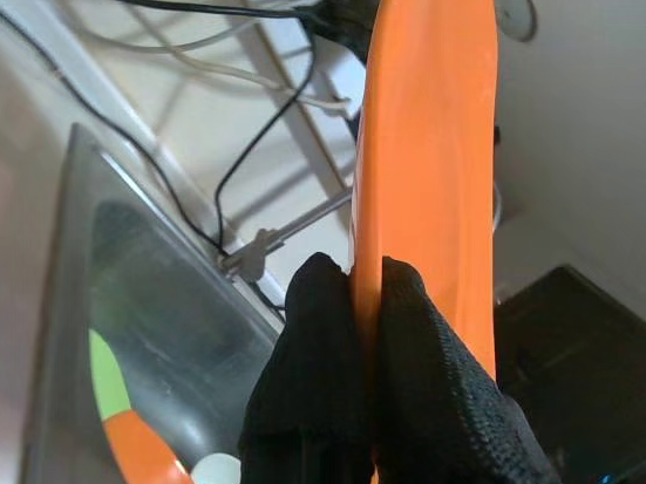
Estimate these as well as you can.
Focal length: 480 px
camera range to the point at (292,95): 0.570 meters
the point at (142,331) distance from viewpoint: 0.560 meters
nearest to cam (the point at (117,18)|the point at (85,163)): The point at (85,163)
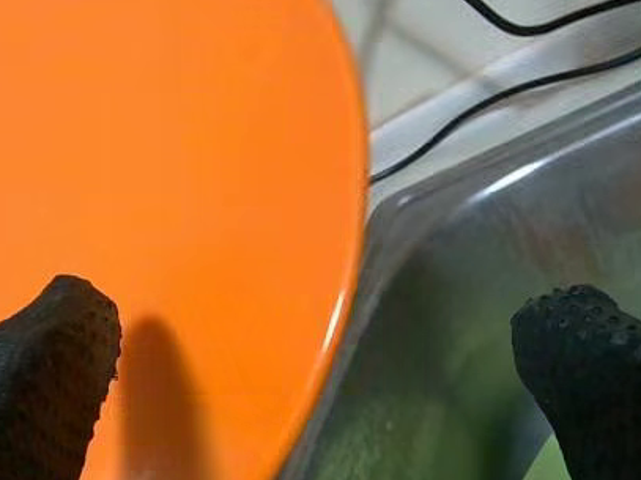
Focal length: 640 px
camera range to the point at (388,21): 0.471 meters
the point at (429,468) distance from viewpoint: 0.332 meters
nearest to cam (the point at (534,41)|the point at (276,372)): The point at (276,372)
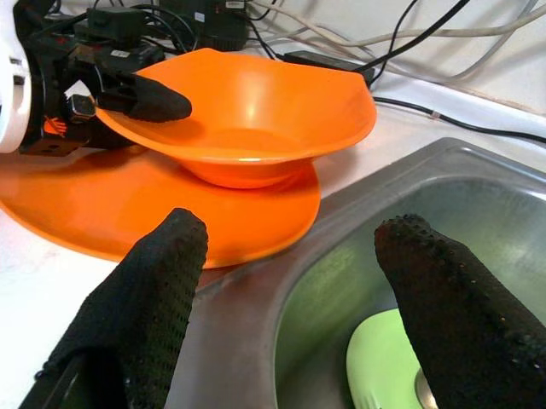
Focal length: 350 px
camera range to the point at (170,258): 0.075 meters
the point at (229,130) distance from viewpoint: 0.307 meters
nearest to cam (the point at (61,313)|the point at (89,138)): The point at (61,313)
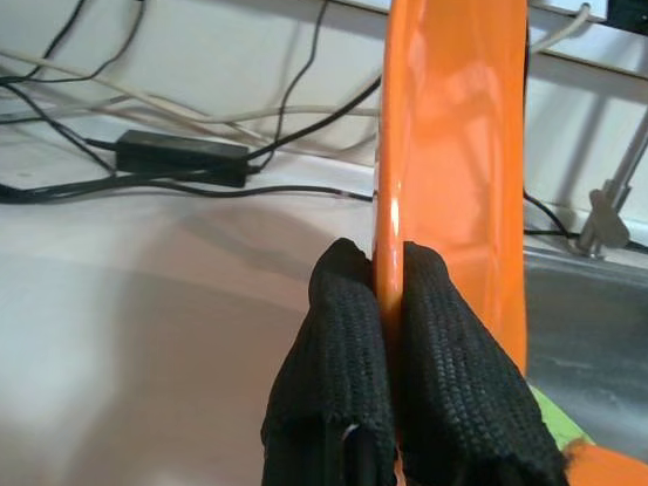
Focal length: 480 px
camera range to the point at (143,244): 0.365 meters
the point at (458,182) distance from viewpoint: 0.183 meters
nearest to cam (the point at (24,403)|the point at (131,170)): The point at (24,403)
